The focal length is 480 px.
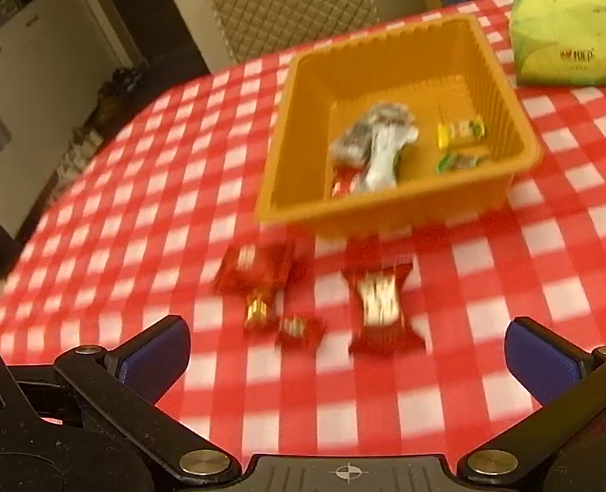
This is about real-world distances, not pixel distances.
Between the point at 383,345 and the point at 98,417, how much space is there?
260 mm

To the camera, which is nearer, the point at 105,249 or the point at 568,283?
the point at 568,283

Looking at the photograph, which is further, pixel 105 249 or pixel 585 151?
pixel 105 249

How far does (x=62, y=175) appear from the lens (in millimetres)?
2222

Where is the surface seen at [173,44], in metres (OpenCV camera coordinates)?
(-0.810, -1.213, 2.799)

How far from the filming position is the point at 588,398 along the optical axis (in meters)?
0.070

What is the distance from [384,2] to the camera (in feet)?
4.264

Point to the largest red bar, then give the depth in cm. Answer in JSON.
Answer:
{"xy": [382, 307], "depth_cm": 31.6}

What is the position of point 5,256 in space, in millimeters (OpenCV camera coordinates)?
(-1424, 77, 2074)

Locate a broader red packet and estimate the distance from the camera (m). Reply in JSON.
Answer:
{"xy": [257, 264], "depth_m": 0.390}

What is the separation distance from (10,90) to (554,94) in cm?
235.7

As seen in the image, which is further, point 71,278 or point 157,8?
point 157,8

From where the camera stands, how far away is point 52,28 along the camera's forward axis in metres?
2.259

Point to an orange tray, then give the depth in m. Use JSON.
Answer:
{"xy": [506, 116], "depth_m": 0.350}

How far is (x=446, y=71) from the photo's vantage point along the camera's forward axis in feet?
1.661

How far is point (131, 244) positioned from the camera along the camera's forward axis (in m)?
0.522

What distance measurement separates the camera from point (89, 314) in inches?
18.31

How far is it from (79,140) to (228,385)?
91.85 inches

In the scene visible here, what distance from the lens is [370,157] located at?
1.432ft

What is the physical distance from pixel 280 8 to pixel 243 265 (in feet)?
3.170
